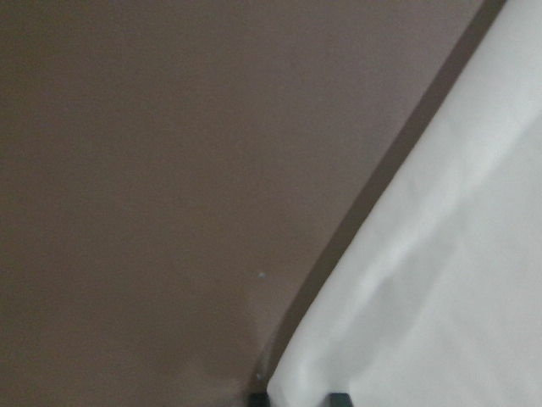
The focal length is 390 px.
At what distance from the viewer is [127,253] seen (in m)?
0.151

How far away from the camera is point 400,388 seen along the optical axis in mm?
156

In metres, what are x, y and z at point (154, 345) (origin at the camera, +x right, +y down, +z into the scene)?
(-0.045, 0.054, 0.153)

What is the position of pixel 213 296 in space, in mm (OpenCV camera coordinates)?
(-23, 35, 154)

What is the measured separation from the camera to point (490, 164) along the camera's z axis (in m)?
0.160

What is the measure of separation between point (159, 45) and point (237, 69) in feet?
0.100

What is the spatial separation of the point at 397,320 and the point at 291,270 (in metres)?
0.047

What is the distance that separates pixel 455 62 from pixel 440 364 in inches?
4.81

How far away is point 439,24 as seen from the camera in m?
0.158

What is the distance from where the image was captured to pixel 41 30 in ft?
0.478

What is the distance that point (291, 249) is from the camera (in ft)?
0.512

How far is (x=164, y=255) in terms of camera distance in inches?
5.99

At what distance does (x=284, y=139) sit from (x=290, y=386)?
9.6 centimetres

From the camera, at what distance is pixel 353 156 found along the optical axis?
0.514 feet

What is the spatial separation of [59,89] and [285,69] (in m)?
0.085

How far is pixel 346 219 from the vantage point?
0.157 m

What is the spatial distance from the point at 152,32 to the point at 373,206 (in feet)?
0.356

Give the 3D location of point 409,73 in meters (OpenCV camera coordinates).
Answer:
(0.055, -0.053, 0.157)
